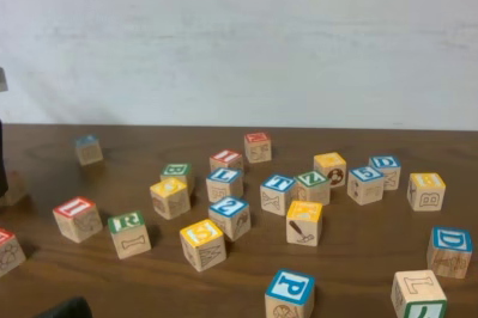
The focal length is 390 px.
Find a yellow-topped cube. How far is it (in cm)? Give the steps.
Location: (304, 214)
Endpoints: (304, 201), (304, 244)
Apparent size = 244 - 201 = 43 px
Physical size: about 4.1 cm
Distance = focal length * physical size / apparent size = 390 * 4.1 / 43 = 37.2 cm
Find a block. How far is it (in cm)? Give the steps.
Location: (289, 297)
Endpoints: (265, 294), (313, 306)
Apparent size = sqrt((313 - 265)^2 + (306 - 294)^2) = 49 px
Physical size: about 3.6 cm
Distance = focal length * physical size / apparent size = 390 * 3.6 / 49 = 28.7 cm
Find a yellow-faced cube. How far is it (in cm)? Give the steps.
Location: (204, 244)
Endpoints: (195, 224), (212, 265)
Apparent size = sqrt((212 - 195)^2 + (265 - 224)^2) = 44 px
Physical size: about 4.0 cm
Distance = focal length * physical size / apparent size = 390 * 4.0 / 44 = 35.5 cm
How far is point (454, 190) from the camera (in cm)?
45.6
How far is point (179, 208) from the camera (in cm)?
41.9
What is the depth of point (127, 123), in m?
0.65
